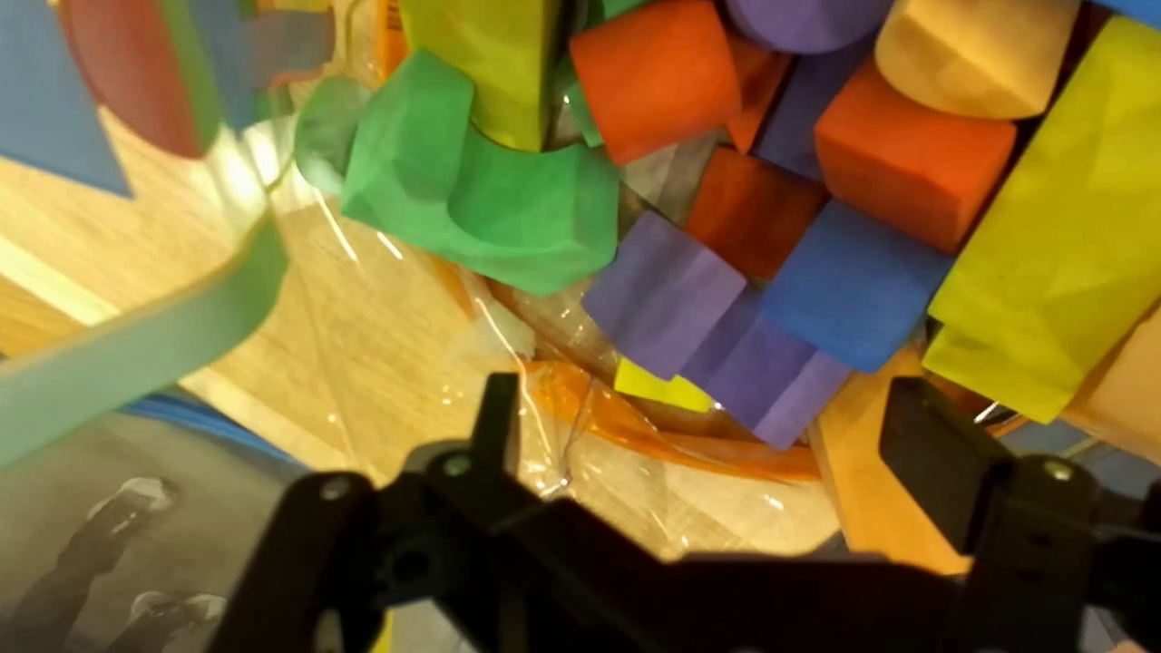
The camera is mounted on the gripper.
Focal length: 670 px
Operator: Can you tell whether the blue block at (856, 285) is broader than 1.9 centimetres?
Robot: Yes.
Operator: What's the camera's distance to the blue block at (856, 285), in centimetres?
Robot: 17.8 centimetres.
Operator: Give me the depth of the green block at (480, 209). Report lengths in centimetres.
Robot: 19.7 centimetres.
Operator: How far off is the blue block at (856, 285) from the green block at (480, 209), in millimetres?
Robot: 108 millimetres.
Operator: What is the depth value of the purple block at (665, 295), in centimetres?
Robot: 18.1 centimetres.
